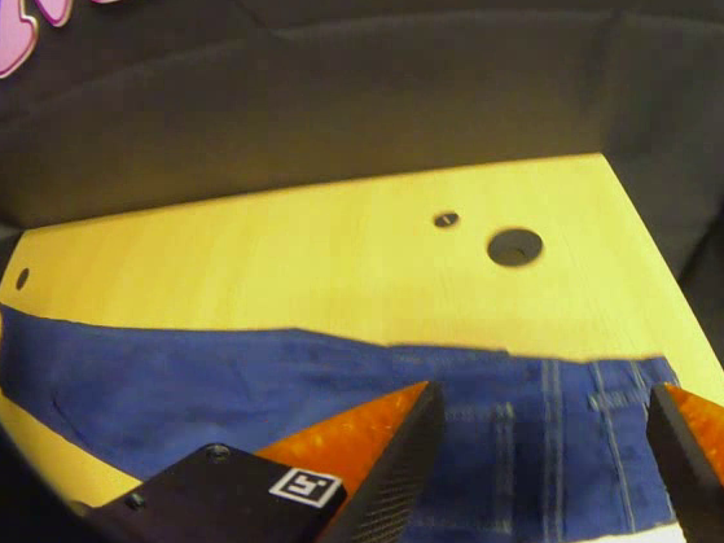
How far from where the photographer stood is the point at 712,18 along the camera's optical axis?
211 mm

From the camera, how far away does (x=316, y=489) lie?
0.086 metres

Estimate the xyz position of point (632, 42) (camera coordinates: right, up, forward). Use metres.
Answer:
(0.228, 0.241, 0.262)

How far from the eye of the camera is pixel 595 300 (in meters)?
0.301

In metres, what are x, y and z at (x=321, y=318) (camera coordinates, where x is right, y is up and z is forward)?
(-0.038, -0.047, 0.371)

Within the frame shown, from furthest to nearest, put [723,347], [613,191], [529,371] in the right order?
[723,347] → [613,191] → [529,371]

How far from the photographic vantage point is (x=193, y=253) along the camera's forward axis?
475 mm

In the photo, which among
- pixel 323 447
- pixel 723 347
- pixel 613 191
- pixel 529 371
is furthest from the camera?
pixel 723 347

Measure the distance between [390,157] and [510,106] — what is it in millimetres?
142

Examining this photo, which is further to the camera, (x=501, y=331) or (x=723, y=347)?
(x=723, y=347)

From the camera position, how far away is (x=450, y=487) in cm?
21.5

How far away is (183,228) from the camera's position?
509mm

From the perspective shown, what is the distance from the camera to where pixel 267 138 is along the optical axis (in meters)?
0.420

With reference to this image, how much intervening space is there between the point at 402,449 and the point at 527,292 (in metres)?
0.252

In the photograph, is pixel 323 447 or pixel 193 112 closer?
pixel 323 447

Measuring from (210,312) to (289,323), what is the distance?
0.099 metres

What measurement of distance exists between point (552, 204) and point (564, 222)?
0.030 meters

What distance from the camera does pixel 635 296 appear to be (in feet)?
0.951

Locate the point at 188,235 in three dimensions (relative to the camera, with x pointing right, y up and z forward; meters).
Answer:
(-0.228, 0.040, 0.499)

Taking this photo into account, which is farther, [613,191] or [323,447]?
[613,191]

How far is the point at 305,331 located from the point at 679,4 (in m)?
0.470

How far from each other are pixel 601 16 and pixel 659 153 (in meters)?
0.230

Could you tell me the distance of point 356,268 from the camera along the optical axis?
0.396 m
